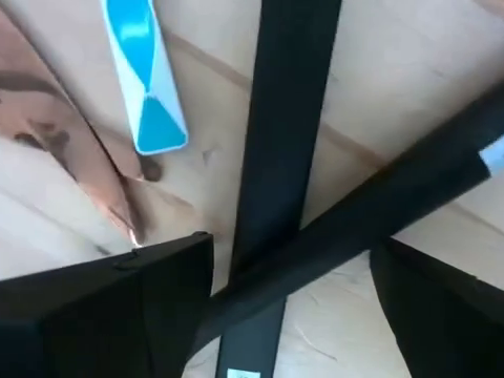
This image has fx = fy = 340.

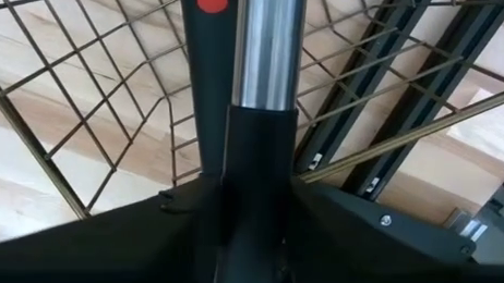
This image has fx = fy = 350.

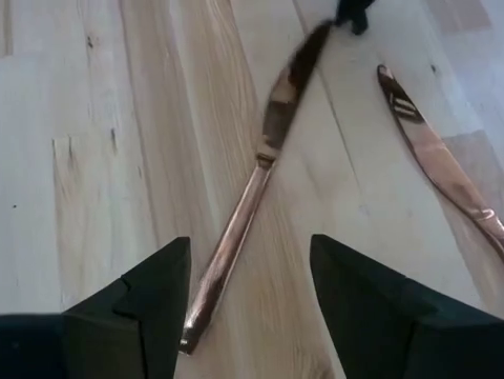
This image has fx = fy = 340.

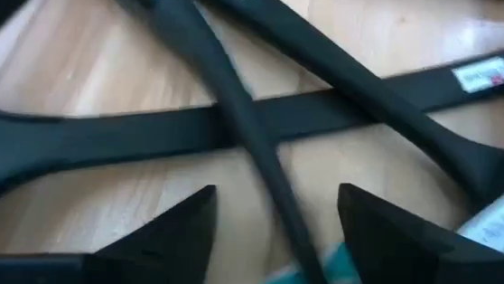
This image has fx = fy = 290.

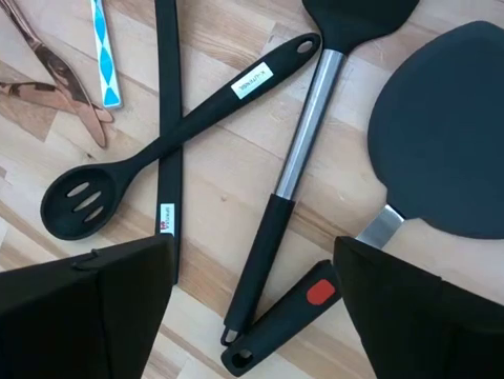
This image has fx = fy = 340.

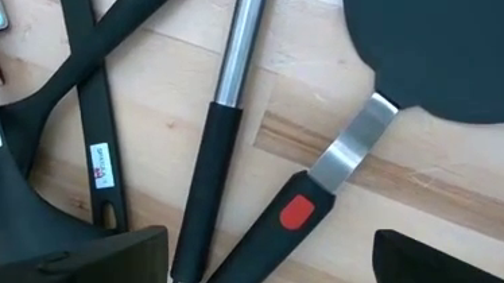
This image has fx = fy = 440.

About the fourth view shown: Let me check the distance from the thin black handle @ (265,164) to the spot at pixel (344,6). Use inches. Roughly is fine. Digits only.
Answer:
4
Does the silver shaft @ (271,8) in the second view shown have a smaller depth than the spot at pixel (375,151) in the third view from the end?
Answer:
Yes.
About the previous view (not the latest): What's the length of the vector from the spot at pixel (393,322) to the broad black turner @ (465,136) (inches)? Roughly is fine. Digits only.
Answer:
8
